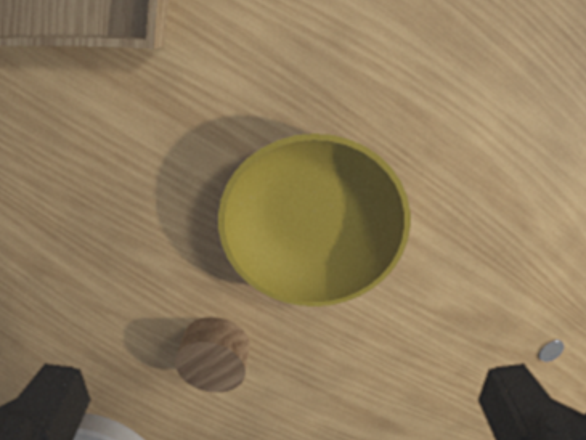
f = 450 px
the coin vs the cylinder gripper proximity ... the cylinder
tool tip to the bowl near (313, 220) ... 13.6 cm
